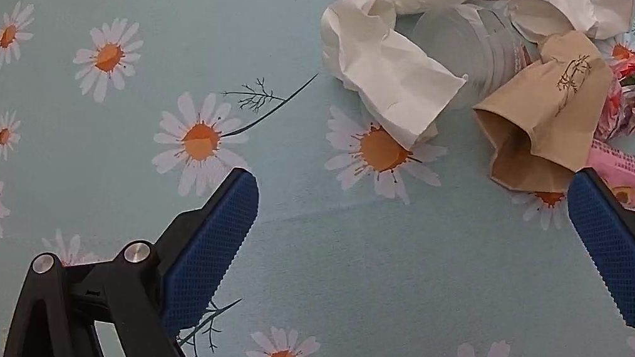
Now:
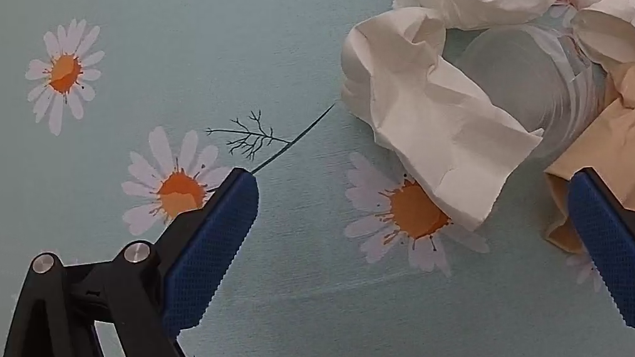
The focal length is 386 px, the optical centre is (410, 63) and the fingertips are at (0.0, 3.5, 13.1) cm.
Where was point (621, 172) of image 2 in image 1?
[531, 104]
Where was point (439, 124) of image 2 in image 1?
[390, 73]
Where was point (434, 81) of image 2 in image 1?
[386, 44]
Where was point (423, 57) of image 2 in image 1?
[377, 27]
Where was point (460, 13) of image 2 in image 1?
out of view
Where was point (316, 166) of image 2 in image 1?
[304, 116]
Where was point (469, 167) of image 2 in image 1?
[411, 101]
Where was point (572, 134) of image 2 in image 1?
[496, 82]
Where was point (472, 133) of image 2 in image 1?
[414, 78]
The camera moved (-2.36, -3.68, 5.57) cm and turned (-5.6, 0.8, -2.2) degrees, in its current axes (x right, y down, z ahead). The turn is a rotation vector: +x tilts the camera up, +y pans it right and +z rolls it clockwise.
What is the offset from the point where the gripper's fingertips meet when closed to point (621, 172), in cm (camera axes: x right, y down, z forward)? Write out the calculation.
Match in image 1: (531, 104)
Lens distortion: too large to triangulate
Estimated depth ≈ 12.6 cm
Right of the camera ≈ 8.0 cm
Down from the camera ≈ 4.1 cm
Offset = (right, down, depth) - fingertips = (8.0, 4.1, 12.6) - (0.0, 3.5, 13.1) = (8.0, 0.6, -0.5) cm
Between the fingers? no
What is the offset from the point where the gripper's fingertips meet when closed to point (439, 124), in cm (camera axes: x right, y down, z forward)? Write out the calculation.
Match in image 1: (390, 73)
Lens distortion: small
Corrected for the turn = (390, 73) rotated by (5.6, -0.8, 2.2) degrees = (385, 34)
Shift in y = 34 - 124 = -90 px
Pixels from centre = 34 - 63 = -29 px
Depth = (focal length × move down - pixels from centre × move ahead) / shift = (386 × (-3.68) - (-29) × 5.57) / (-90) = (-1420.48 - (-161.53)) / (-90) = -1258.95 / (-90) = 14.0 cm
Right of the camera = (x - centre x) × depth / focal length = (439 - 410) × 14.0 / 386 = 1.1 cm
Down from the camera = (y - centre y) × depth / focal length = (124 - 63) × 14.0 / 386 = 2.2 cm
Offset = (right, down, depth) - fingertips = (1.1, 2.2, 14.0) - (0.0, 3.5, 13.1) = (1.1, -1.3, 0.9) cm
Between the fingers? maybe
